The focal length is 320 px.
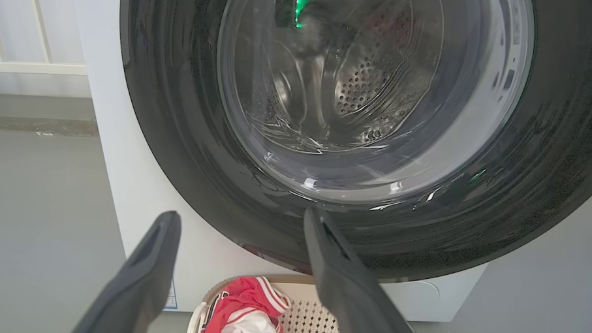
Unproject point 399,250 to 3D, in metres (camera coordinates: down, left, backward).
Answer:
(0.101, -0.121, -0.413)

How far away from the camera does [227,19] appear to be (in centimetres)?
32.4

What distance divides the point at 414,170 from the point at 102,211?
71.6cm

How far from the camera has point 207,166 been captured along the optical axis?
0.377 metres

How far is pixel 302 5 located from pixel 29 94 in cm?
128.0

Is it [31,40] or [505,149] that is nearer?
[505,149]

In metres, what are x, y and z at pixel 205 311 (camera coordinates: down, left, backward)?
(0.201, 0.125, -0.441)

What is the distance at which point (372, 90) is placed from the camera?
416 mm

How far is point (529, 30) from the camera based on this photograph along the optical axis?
1.062 feet

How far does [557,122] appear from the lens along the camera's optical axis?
35.9 cm

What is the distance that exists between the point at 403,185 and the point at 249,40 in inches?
10.08

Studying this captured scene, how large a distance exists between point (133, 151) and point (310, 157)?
0.741ft

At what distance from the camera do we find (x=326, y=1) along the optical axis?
350mm

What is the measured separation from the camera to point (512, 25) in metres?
0.330

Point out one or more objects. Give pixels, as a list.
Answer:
- clear bulging glass window (376, 66)

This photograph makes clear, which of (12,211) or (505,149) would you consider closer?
(505,149)

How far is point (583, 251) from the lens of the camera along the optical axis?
2.822 feet
